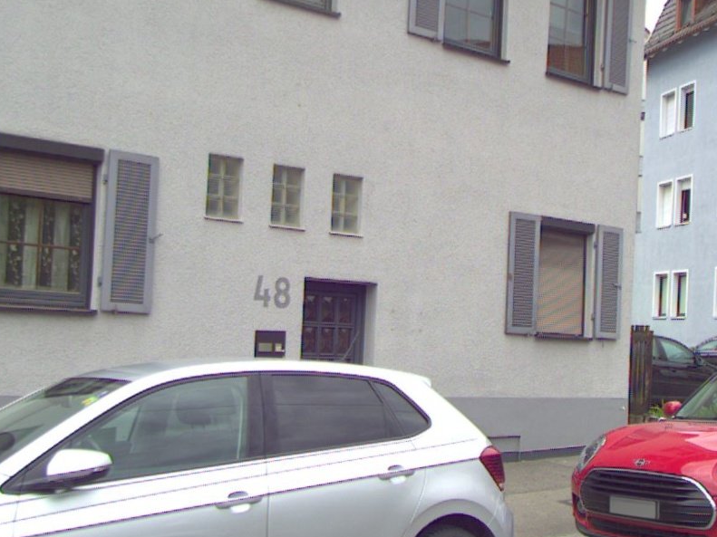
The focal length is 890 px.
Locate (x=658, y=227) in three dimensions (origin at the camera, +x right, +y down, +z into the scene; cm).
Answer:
(1033, -133, 3160)

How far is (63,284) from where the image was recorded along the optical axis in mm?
8443

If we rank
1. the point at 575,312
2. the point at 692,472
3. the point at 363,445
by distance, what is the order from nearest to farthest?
1. the point at 363,445
2. the point at 692,472
3. the point at 575,312

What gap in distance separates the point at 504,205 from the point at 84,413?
26.1 ft

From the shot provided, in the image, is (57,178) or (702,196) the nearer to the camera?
(57,178)

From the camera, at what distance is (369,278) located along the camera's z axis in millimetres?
9701

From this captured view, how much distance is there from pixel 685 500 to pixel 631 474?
0.50 meters

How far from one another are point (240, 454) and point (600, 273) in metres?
8.71

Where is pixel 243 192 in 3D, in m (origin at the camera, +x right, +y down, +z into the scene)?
(-1.15, -0.72, 8.85)

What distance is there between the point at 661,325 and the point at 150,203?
2600 cm

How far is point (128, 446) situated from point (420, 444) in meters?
1.73

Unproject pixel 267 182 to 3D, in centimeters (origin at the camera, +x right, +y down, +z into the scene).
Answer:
(-94, -84, 913)

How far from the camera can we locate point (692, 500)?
5727 mm

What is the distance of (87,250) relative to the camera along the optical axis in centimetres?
795

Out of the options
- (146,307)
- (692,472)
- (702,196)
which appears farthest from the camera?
(702,196)

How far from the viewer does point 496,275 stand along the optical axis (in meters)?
10.7

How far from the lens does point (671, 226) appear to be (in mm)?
30965

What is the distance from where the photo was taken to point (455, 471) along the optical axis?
14.8ft

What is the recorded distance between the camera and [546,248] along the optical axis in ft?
37.5

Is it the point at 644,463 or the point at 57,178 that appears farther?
the point at 57,178

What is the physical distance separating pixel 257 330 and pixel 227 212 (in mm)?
1178

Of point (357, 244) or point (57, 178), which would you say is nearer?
point (57, 178)

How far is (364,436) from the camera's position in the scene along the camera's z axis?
4199 mm
